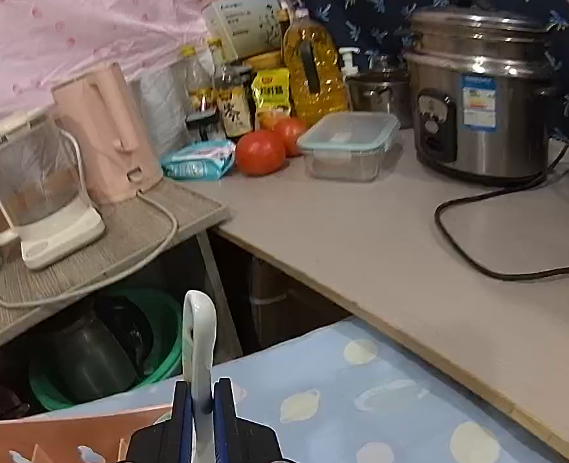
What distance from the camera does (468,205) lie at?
0.528 meters

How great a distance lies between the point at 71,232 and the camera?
1.784 feet

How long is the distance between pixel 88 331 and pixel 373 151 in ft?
1.804

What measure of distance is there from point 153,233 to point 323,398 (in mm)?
332

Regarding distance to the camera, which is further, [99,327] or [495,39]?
[99,327]

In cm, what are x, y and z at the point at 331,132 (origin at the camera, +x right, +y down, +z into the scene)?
(8.1, -16.4, 65.5)

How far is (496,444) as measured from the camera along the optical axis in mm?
272

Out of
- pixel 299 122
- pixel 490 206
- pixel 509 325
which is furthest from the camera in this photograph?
pixel 299 122

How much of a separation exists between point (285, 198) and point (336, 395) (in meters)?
0.347

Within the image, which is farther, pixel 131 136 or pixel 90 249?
pixel 131 136

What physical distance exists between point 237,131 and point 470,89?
53.0 cm

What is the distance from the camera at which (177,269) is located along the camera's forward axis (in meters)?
0.720

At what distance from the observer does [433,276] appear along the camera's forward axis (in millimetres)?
416

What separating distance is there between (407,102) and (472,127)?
0.934 feet

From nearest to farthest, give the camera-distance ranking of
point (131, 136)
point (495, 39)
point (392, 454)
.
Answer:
point (392, 454)
point (495, 39)
point (131, 136)

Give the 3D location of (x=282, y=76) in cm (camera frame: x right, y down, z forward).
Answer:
(0.8, -32.5, 80.1)

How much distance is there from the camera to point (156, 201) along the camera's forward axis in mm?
642

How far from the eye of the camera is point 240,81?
33.76 inches

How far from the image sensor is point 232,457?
0.073 metres

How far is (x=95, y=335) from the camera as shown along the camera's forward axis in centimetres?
62.1

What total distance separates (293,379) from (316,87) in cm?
57.3

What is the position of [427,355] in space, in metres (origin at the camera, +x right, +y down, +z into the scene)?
(0.134, 0.106, 0.338)

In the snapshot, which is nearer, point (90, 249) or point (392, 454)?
point (392, 454)
